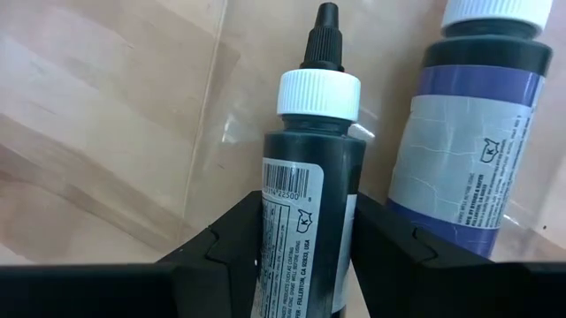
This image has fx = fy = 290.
Any idea how wide the white cap at pixel (319,92) is in centimetres? Leave out the unit.
Answer: 1.3
How long is the white cap at pixel (319,92) in actual size in centimetres? Leave out the unit.
Answer: 2.4
What is the depth value of the dark white-capped plastic bottle at pixel (486,64) in centimetres? Leave out the unit.
Answer: 8.2
